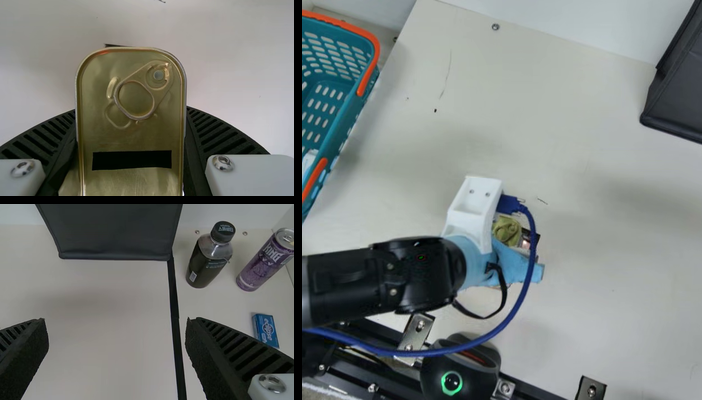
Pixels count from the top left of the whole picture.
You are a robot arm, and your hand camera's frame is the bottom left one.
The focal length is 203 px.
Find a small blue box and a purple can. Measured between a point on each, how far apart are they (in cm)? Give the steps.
Small blue box: pixel (265, 330), depth ≈ 44.3 cm
Purple can: pixel (265, 262), depth ≈ 41.5 cm
Offset in the image plane ≈ 14.5 cm
Depth offset = 44.3 − 41.5 = 2.8 cm
Straight-line distance = √(offset in the image plane² + depth offset²) = √(14.5² + 2.8²) = 14.8 cm
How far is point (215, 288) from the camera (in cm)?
51.1
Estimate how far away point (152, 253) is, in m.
0.528
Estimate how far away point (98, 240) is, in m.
0.486
